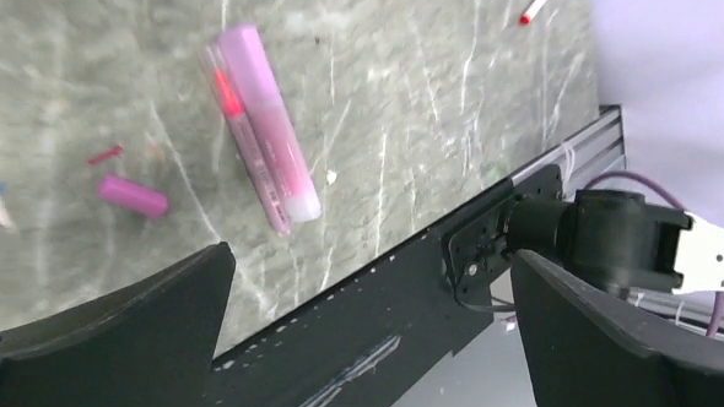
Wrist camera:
If the pink cap at (118,191) were dragged vertically to the bottom of the photo, would the bottom-left quarter contain it? Answer: yes
Once the photo is flipped left to right, which side of the frame holds the pink cap at (118,191), left or right? Answer: right
